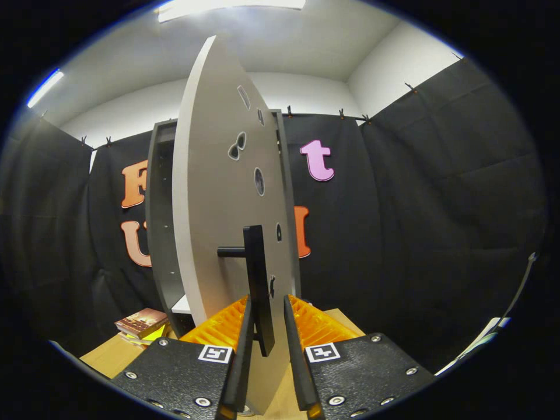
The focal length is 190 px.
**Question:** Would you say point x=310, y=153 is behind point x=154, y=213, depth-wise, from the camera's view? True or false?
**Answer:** True

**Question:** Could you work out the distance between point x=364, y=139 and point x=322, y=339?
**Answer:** 141.5 cm

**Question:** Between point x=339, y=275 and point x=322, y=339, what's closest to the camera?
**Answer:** Point x=322, y=339

